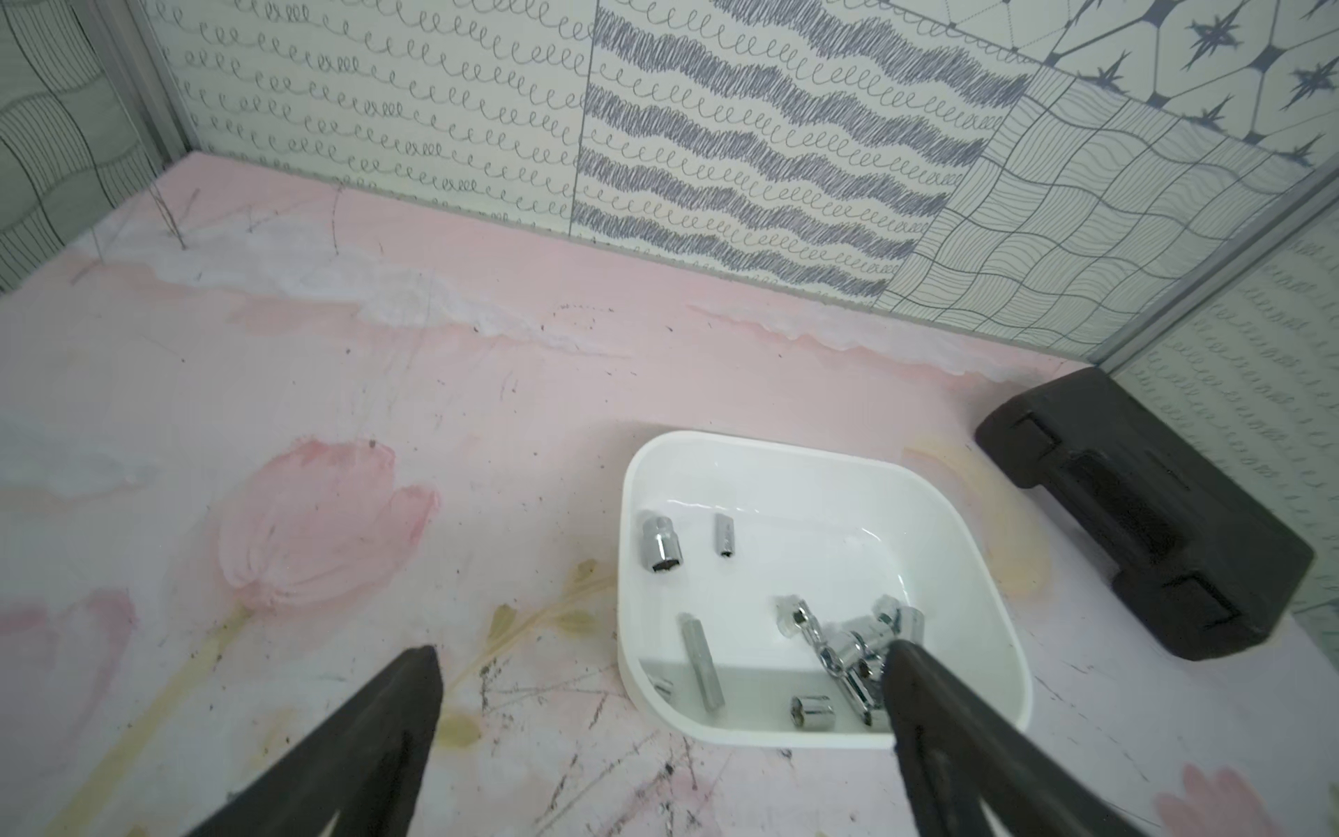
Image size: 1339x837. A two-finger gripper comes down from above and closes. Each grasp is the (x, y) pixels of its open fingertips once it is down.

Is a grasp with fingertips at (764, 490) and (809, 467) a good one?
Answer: No

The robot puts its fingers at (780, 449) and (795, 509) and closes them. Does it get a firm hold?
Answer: Yes

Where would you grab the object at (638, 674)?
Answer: [[587, 563], [642, 557]]

